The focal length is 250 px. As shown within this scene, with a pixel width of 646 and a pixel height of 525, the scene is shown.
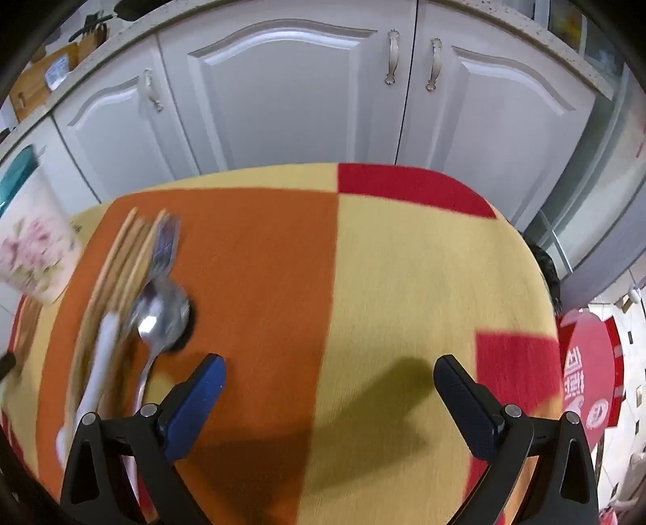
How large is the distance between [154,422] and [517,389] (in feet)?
0.559

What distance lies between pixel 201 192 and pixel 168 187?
54 millimetres

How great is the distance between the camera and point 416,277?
140 mm

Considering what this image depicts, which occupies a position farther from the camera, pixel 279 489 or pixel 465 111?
pixel 465 111

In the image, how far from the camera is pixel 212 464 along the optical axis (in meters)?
0.090

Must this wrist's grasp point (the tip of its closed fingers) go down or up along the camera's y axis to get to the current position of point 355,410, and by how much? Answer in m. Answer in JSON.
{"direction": "down", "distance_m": 0.021}

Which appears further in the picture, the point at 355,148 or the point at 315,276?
the point at 355,148

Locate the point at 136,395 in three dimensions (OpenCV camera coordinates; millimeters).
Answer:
(-111, 64, 104)

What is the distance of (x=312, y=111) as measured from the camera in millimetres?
371

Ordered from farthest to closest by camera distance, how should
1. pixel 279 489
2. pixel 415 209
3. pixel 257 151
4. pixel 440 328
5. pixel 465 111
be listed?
pixel 257 151 > pixel 465 111 > pixel 415 209 > pixel 440 328 > pixel 279 489

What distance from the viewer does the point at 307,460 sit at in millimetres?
93

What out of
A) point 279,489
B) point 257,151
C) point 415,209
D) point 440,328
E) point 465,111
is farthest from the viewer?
point 257,151

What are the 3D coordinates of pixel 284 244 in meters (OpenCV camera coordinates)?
(-0.026, -0.026, 0.154)

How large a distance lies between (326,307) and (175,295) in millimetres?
85

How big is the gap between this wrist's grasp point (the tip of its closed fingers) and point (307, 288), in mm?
39

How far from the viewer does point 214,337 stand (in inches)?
4.91

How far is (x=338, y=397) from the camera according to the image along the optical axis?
4.29 inches

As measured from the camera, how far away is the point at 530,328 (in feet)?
0.385

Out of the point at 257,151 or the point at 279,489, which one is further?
the point at 257,151

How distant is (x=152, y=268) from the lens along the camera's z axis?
0.147 metres

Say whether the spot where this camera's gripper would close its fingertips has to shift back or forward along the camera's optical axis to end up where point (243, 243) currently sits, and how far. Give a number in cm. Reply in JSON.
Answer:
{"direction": "forward", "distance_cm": 2.7}

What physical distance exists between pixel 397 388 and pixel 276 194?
0.512 feet

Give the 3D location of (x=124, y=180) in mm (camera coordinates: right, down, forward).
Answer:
(-575, -304, 486)

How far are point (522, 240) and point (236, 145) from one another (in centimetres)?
51.7

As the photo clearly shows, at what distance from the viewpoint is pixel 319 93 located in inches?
13.31

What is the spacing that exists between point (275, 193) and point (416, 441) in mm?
186

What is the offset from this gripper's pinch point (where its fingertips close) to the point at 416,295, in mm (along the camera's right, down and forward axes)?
(50, -32, 5)
